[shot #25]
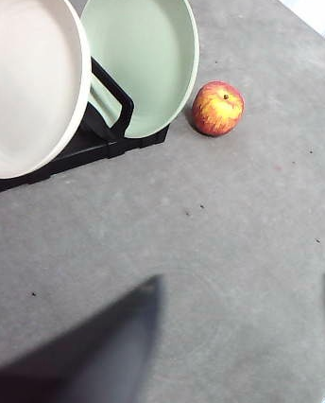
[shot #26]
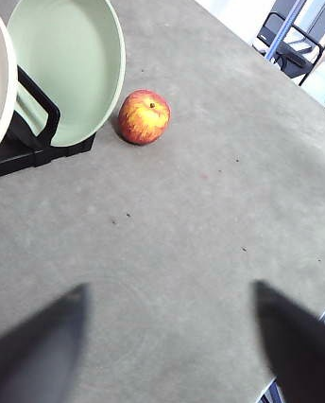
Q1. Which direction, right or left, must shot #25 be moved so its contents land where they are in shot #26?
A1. Left.

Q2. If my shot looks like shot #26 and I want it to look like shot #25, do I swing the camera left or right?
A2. Left.

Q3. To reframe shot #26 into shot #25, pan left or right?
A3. Left.

